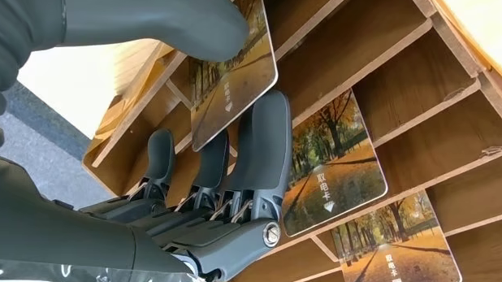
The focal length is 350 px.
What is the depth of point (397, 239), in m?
0.17
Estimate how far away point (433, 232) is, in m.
0.16
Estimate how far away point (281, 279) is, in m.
0.21
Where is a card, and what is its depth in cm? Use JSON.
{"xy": [396, 258], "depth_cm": 16.5}
